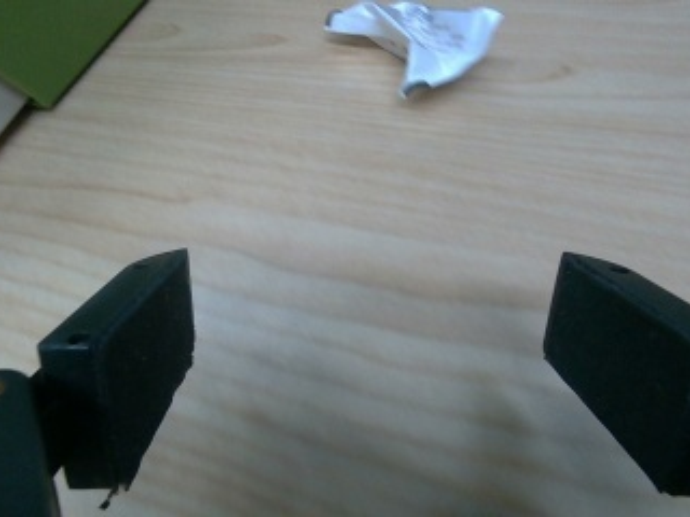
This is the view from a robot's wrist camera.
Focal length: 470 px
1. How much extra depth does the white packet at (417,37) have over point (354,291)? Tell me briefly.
Looks like 5.1 cm.
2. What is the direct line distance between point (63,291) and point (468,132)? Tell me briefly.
About 14.2 cm apart.
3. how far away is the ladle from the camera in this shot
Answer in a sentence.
No ladle in view, so I can't say.
